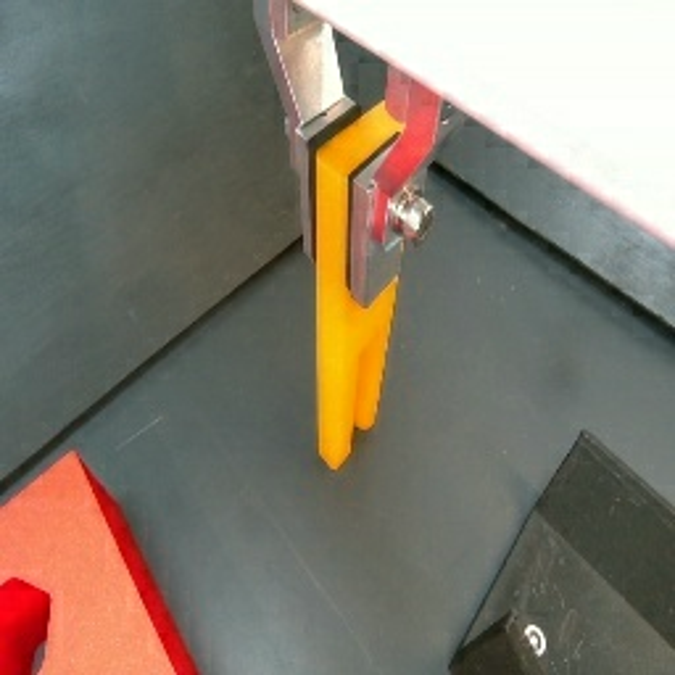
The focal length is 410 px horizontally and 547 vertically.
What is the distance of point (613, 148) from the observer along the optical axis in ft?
0.201

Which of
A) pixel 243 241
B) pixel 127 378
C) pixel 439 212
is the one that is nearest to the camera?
pixel 127 378

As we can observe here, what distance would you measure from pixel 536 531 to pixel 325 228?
0.167 metres

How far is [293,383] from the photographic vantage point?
26.1 centimetres

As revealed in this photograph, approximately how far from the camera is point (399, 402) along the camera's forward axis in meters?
0.255

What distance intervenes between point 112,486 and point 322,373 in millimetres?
134

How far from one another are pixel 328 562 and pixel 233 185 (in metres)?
0.192

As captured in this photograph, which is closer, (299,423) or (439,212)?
(299,423)

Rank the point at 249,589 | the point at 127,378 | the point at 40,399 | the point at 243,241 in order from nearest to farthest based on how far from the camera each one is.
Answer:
the point at 249,589 → the point at 40,399 → the point at 127,378 → the point at 243,241

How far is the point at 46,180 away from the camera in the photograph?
0.746ft

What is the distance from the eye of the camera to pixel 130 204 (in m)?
0.250

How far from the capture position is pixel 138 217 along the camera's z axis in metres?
0.252

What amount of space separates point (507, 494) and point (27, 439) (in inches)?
10.55

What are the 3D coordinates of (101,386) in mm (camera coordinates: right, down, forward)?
(-137, 22, 245)

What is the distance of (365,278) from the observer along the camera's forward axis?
0.453 feet

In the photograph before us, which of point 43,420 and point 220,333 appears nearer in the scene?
point 43,420

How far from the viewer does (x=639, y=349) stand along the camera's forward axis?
275 mm

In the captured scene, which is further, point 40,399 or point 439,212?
point 439,212

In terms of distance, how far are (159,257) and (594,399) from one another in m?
0.283

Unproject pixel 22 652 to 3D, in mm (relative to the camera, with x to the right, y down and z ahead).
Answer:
(-135, 104, 180)

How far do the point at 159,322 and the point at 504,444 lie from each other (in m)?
0.220

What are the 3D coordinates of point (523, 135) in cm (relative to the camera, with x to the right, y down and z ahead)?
(3.3, -2.6, 7.0)

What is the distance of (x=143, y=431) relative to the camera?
9.62 inches
